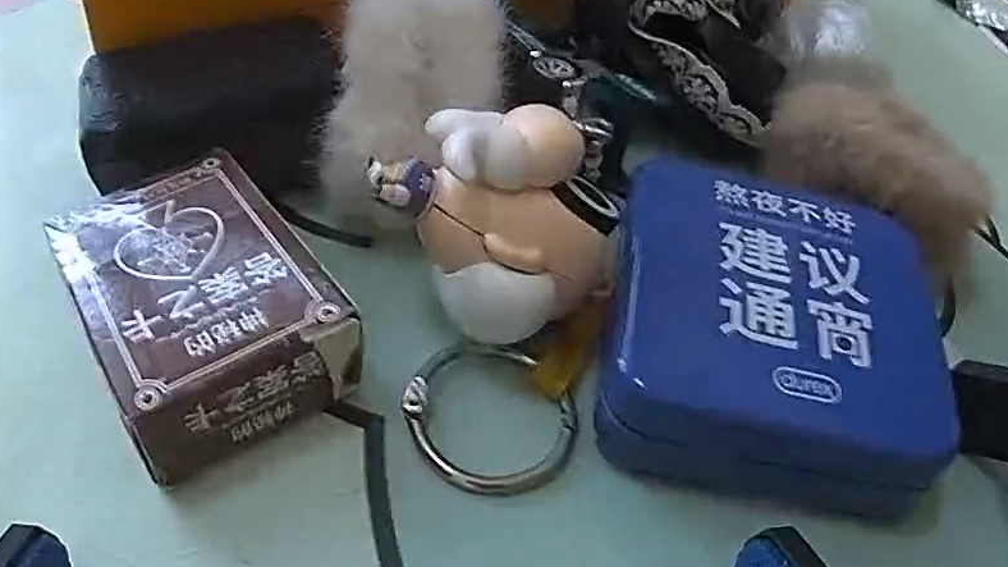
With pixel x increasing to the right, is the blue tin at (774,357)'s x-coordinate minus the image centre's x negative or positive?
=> Positive
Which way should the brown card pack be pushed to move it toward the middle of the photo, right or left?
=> Right
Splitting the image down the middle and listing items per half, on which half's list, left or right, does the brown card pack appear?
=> Left
